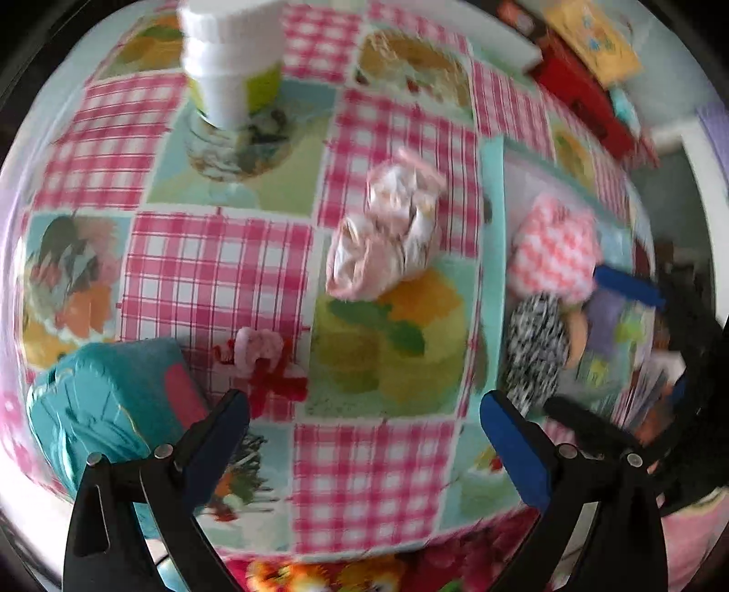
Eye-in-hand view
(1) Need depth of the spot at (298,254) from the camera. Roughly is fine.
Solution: The distance between the camera and the spot at (298,254) comes out to 163 millimetres.
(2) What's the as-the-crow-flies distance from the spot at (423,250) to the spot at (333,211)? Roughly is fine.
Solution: The spot at (423,250) and the spot at (333,211) sit about 62 millimetres from each other.
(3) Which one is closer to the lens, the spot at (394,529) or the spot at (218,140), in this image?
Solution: Of the spot at (394,529) and the spot at (218,140), the shallower in depth is the spot at (218,140).
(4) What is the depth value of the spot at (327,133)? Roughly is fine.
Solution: The scene depth at the spot at (327,133) is 166 millimetres.
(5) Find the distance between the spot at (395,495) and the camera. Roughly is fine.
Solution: From where the picture was taken, the spot at (395,495) is about 185 millimetres away.
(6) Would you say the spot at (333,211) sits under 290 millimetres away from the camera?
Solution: Yes
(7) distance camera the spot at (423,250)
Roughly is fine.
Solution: The camera is separated from the spot at (423,250) by 166 millimetres.
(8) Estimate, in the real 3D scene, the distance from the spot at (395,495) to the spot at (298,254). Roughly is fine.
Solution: The segment joining the spot at (395,495) and the spot at (298,254) has a length of 191 millimetres.
